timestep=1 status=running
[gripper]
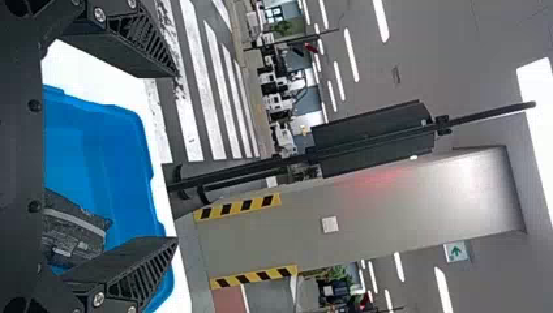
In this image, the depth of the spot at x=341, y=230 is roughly 2.43m.
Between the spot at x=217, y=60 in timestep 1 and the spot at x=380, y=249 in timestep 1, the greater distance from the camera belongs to the spot at x=217, y=60 in timestep 1.
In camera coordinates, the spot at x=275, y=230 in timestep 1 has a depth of 2.47m.
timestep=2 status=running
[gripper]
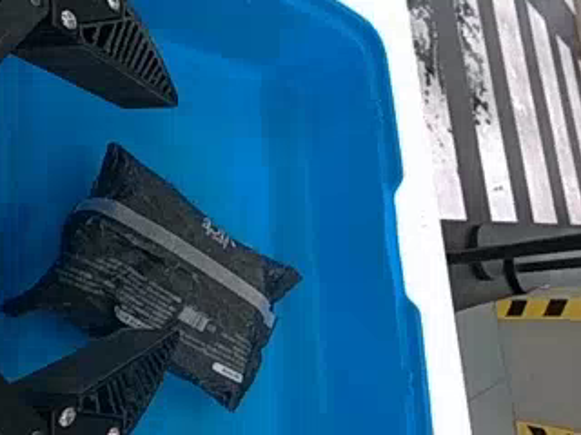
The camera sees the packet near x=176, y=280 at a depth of 0.20m.
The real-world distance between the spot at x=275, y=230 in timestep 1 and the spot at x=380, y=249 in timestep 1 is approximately 0.90m.
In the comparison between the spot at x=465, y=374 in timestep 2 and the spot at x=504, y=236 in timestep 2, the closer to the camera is the spot at x=465, y=374 in timestep 2.
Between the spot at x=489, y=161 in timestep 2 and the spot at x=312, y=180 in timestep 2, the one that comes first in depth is the spot at x=312, y=180 in timestep 2.
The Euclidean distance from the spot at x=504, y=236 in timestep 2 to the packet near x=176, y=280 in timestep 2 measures 2.57m.
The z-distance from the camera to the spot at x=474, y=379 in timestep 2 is 1.82m.
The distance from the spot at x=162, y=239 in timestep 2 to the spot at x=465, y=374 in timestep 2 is 1.94m.
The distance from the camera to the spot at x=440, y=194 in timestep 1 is 2.35m.
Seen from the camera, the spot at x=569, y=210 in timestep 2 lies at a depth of 3.37m.
